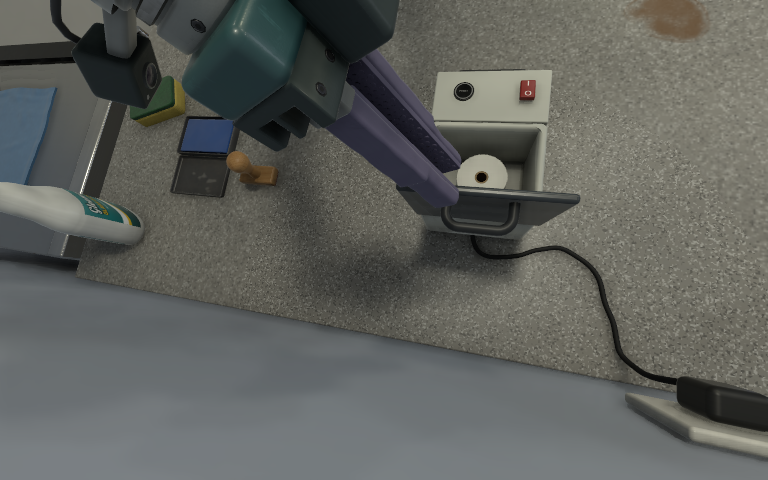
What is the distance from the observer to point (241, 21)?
0.282ft

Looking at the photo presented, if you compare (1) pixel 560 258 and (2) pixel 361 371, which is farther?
(1) pixel 560 258

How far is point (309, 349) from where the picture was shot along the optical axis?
0.979 ft

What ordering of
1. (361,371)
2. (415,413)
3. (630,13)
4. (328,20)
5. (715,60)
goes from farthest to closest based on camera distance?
(630,13), (715,60), (361,371), (415,413), (328,20)

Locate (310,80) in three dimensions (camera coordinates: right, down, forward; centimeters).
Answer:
(-2.4, -5.2, 10.3)

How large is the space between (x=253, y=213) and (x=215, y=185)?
0.311 feet

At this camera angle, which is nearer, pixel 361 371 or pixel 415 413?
pixel 415 413

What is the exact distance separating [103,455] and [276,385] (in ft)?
0.30

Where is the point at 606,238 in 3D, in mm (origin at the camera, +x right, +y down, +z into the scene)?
(280, -2, 399)

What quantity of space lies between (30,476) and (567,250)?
1.498ft

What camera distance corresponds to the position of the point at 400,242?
0.46 m

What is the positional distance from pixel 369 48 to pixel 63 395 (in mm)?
188

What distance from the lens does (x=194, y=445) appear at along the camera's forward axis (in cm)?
11.3

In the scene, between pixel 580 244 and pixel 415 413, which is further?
pixel 580 244

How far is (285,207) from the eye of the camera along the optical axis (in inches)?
20.19

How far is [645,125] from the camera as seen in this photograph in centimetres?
41.3

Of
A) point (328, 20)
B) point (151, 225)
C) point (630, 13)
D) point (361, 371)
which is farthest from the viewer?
point (151, 225)

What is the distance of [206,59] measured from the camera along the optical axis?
0.307 feet

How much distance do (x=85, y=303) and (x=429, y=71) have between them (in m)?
0.55

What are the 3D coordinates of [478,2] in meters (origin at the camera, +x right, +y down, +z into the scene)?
(0.150, -0.378, 0.504)

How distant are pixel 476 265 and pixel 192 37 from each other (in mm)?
391

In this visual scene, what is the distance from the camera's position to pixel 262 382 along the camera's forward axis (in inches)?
7.44

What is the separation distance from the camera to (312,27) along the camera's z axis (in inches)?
4.17
